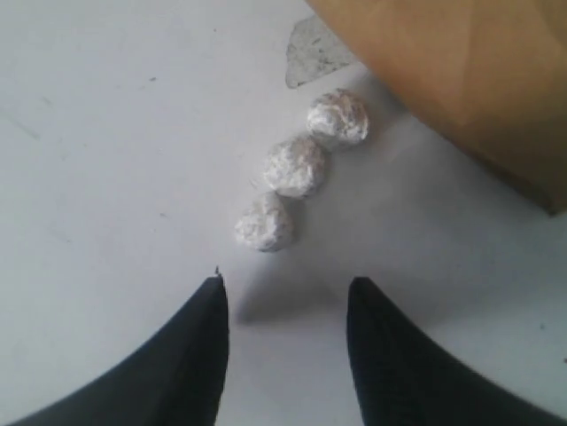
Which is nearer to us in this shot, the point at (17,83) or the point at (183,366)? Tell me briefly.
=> Should be the point at (183,366).
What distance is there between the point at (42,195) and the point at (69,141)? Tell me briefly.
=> Just about 1.9 cm.
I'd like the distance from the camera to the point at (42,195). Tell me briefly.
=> Around 13.9 cm.
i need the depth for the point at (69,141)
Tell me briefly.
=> About 14.1 cm from the camera.
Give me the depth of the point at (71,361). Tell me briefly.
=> Maybe 13.1 cm.
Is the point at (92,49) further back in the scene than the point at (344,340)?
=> yes
